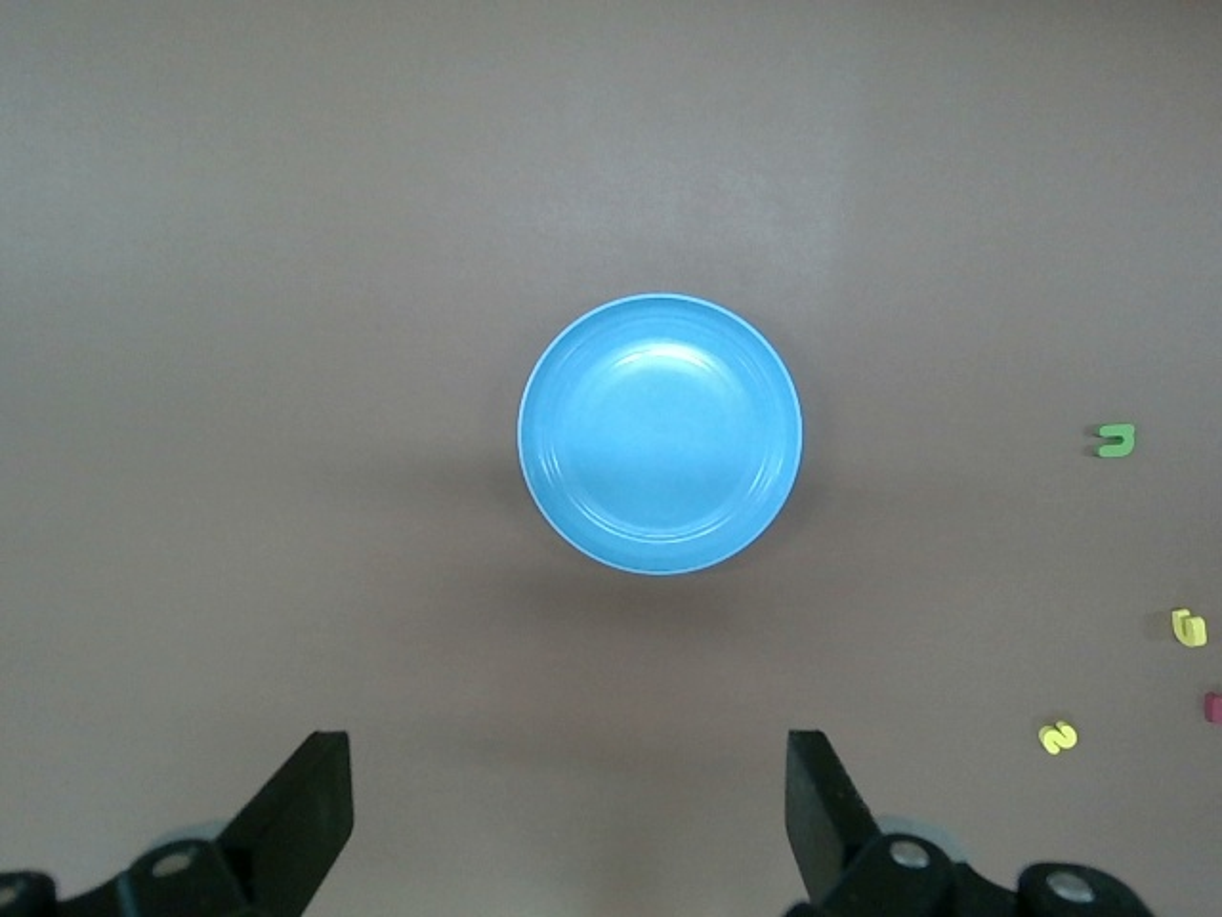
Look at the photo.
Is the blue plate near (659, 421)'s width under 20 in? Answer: Yes
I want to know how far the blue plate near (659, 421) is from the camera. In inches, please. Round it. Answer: 21 in
